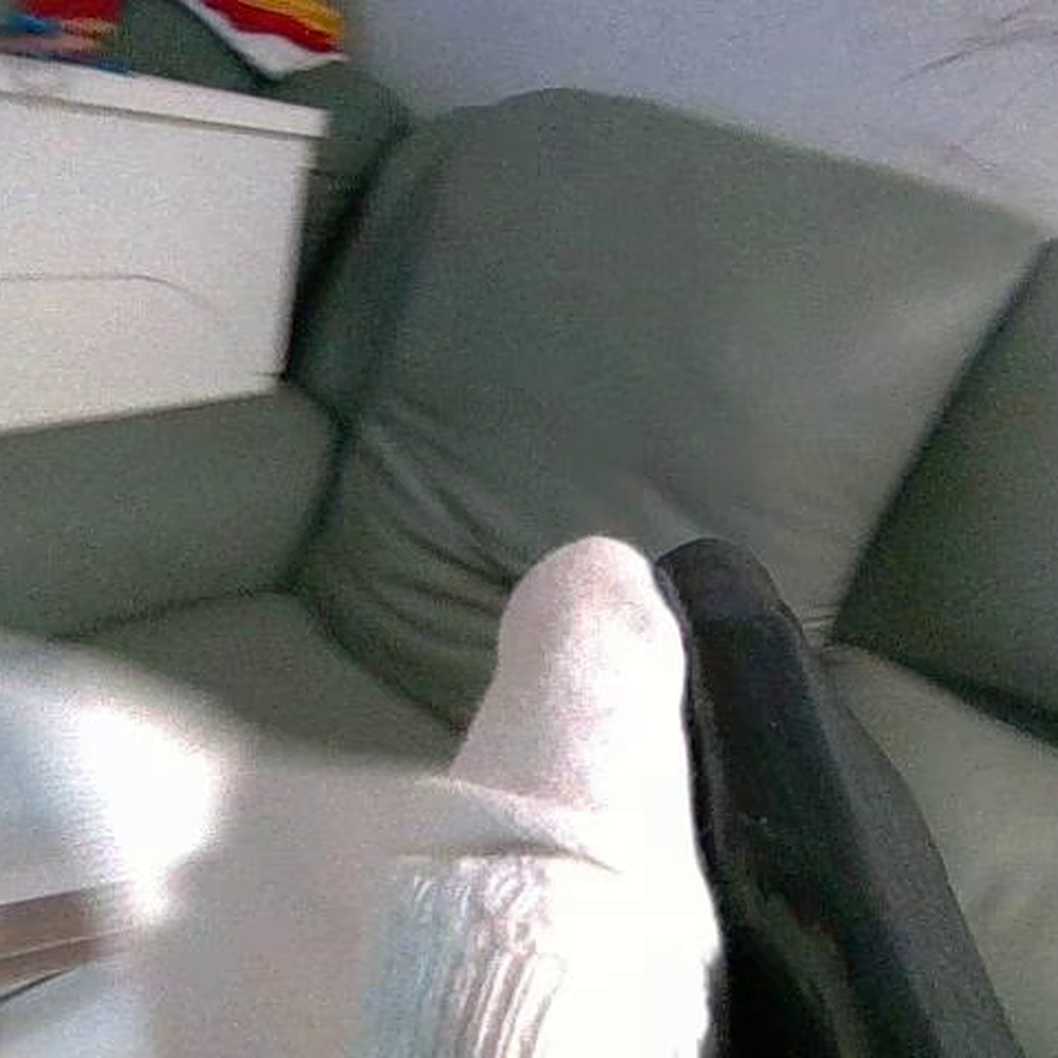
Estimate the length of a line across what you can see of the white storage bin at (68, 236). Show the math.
True span ~ 28.5 cm
Edge pixels: (37, 424), (97, 70)
Span in the image = sqrt((97 - 37)**2 + (424 - 70)**2) = 359 px
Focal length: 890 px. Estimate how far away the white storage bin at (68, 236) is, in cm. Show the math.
Distance = focal length * true span / span in the image = 890 * 28.5 / 359 = 70.7 cm
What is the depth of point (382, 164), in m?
0.957
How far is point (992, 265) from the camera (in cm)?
68.3
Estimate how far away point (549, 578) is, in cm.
7.9
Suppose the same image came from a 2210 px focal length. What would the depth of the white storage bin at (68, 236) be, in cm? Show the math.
Distance = focal length * true span / span in the image = 2210 * 28.5 / 359 = 175.4 cm
